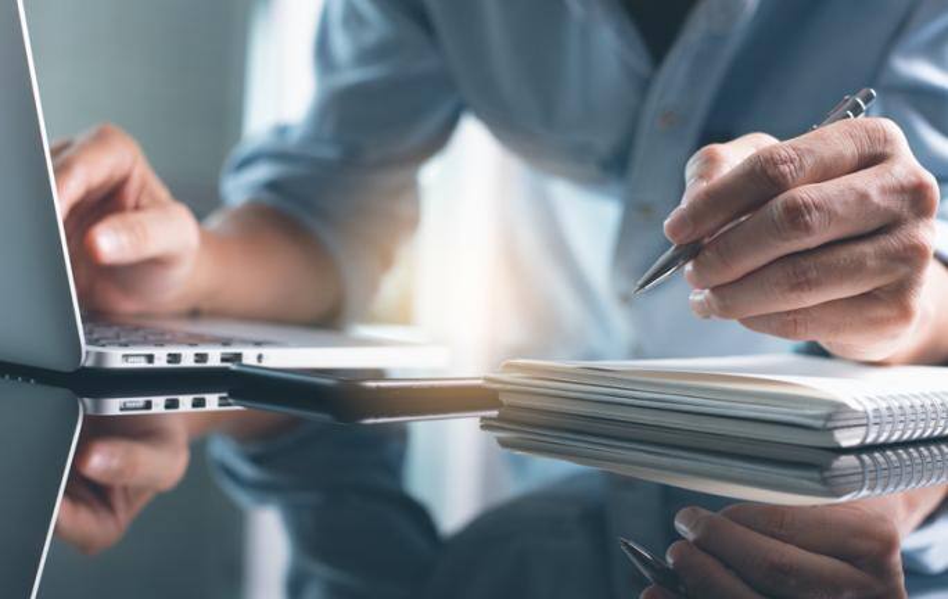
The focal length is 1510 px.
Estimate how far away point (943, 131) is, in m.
0.81
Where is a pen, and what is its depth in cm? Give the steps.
Position in the image: (693, 248)
Edge pixels: (632, 293), (873, 90)
Size in the image = sqrt((873 - 632)^2 + (293 - 90)^2) = 315 px
True size: about 12.5 cm
Distance from the camera = focal length * true size / size in the image = 1510 * 12.5 / 315 = 59.9 cm
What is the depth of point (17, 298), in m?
0.61
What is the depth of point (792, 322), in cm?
62.3
